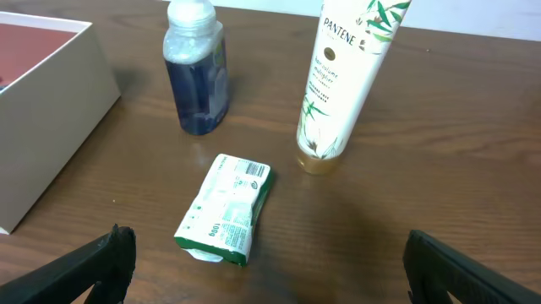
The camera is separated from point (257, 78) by 15.2 inches.
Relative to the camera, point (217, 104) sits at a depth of 11.5 inches.
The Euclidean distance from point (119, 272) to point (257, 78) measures 13.1 inches.
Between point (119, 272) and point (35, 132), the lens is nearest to point (119, 272).
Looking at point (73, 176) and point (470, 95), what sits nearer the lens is point (73, 176).
